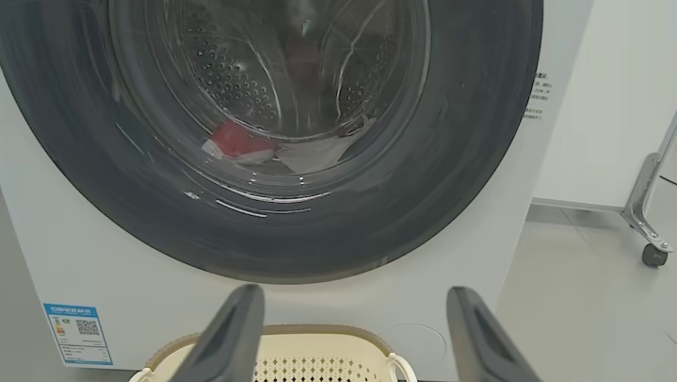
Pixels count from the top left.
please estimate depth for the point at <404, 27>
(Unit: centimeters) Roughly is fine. 45
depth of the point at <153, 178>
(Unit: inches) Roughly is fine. 18
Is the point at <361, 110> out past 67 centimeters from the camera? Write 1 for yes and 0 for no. 0
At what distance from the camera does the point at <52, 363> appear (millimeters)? 647
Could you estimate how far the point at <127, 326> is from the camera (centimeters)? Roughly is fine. 58
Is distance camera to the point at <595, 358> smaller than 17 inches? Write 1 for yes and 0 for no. 0
